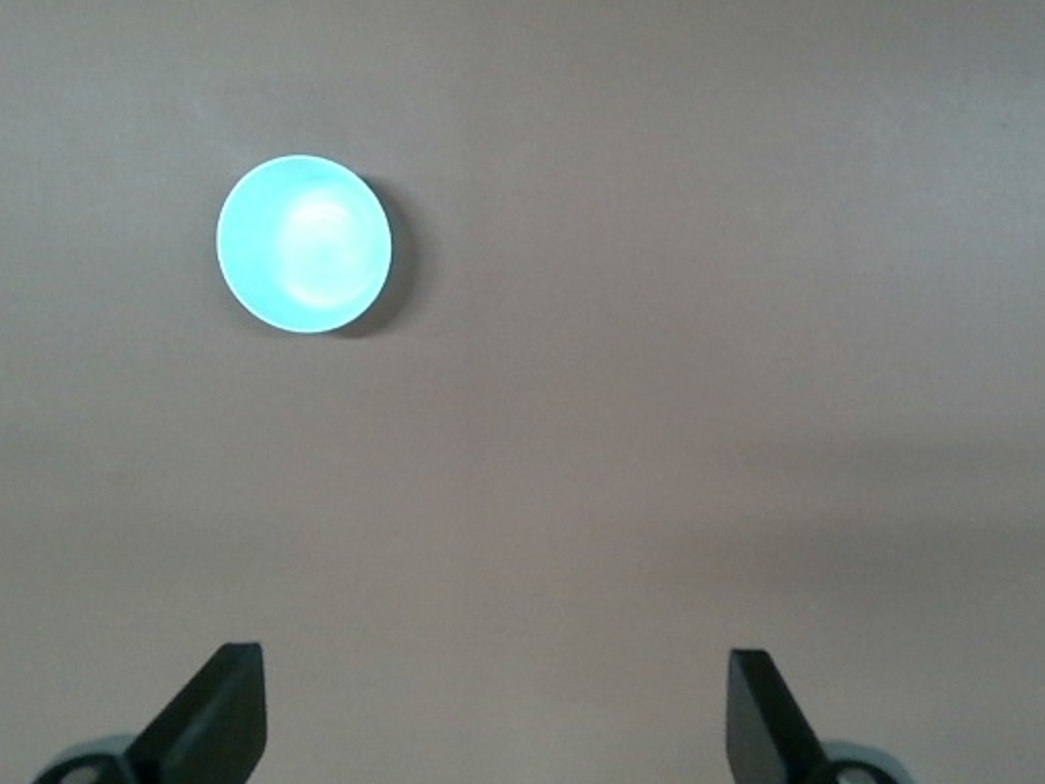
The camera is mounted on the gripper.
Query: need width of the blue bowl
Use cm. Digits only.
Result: 11.9
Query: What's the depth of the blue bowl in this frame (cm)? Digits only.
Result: 57.3
